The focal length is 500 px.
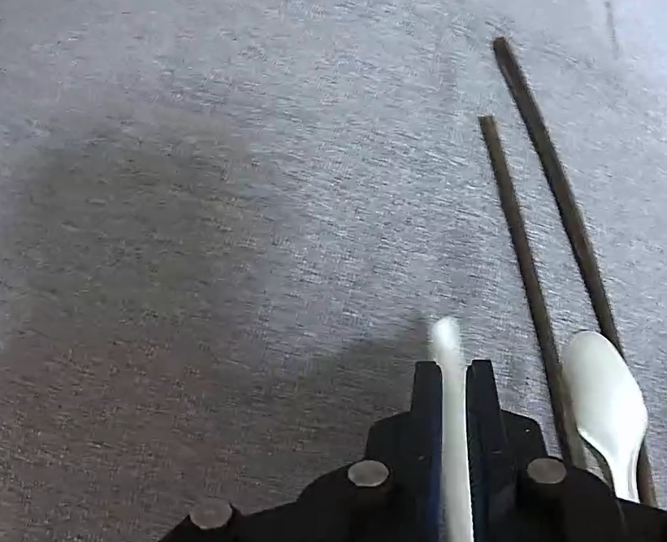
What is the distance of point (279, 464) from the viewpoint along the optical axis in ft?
0.429

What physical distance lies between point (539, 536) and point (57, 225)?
0.499 feet

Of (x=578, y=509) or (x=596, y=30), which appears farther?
(x=596, y=30)

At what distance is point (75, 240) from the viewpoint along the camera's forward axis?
0.465 feet

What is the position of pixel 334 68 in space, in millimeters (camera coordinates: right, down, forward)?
(-2, -81, 190)

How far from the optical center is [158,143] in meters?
0.160

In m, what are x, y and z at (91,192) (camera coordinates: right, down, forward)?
(-0.080, -0.024, 0.148)

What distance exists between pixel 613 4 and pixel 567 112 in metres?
0.160

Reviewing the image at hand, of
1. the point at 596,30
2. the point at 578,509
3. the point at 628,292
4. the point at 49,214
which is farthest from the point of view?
the point at 596,30

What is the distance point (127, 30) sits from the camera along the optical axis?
6.92 inches

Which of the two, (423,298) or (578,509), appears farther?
(423,298)

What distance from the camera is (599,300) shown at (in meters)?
0.175

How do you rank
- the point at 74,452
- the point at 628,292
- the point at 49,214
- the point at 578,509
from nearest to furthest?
the point at 578,509 < the point at 74,452 < the point at 49,214 < the point at 628,292

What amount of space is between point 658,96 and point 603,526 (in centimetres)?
29.0

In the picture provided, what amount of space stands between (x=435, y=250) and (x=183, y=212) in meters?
0.085

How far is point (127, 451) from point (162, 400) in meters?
0.018

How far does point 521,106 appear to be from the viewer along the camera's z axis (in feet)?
0.680

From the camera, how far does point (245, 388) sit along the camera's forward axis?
5.40 inches

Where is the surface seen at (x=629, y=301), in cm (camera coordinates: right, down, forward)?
(12.0, 1.4, 17.8)

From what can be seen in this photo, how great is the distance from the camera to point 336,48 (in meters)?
0.195

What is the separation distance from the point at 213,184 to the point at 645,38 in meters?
0.311

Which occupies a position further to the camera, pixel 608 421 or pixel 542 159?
pixel 542 159

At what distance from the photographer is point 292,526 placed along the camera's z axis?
0.218ft
